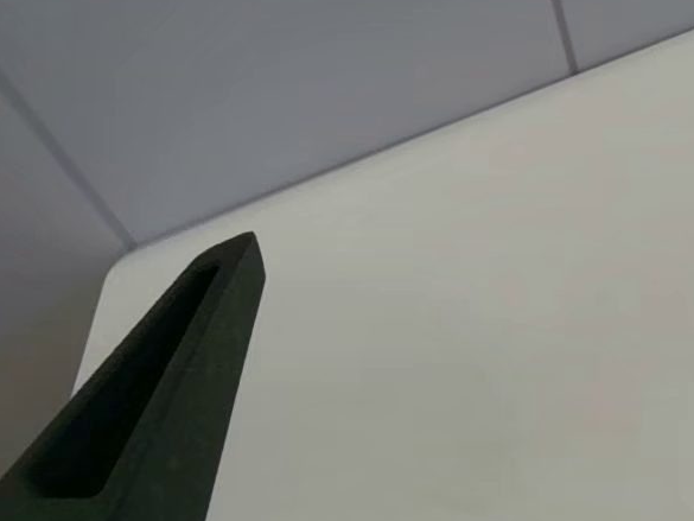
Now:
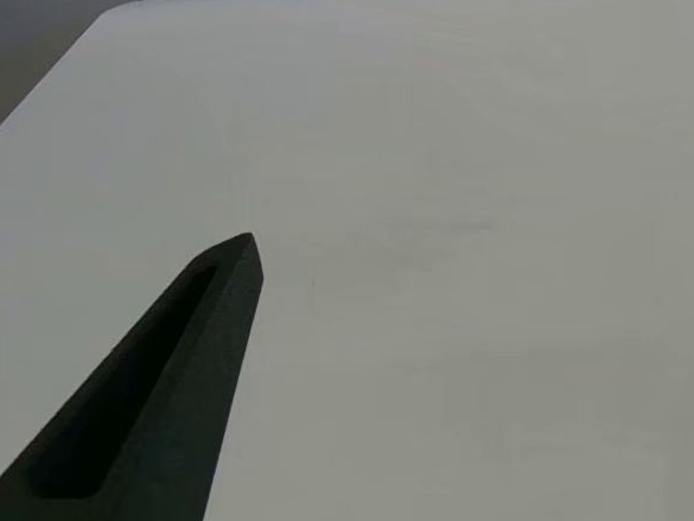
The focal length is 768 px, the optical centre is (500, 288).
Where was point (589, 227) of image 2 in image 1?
[590, 419]
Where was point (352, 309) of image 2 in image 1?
out of view
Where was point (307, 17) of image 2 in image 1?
[287, 227]
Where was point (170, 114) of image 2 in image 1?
hidden
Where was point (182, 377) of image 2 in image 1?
on the gripper
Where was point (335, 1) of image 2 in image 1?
[306, 202]
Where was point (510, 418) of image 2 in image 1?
out of view
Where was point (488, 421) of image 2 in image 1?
out of view
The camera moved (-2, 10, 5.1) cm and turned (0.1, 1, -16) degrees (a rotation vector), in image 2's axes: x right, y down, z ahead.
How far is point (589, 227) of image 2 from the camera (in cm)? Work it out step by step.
Same point in image 1: (590, 419)
Lens distortion: small
With the camera's turn undone = (590, 419) rotated by (-0.1, -1, 16) degrees = (537, 438)
Parallax in y = 438 - 227 = 211 px
Pixels from centre = 438 - 288 = 150 px
Depth = (focal length × move down - pixels from centre × move ahead) / parallax = (768 × 10 - 150 × 5.1) / 211 = (7680 - 765) / 211 = 6915 / 211 = 32.8 cm
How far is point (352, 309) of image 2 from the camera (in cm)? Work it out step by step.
Same point in image 1: out of view, so can't triangulate
Depth by eye ≈ 29.9 cm
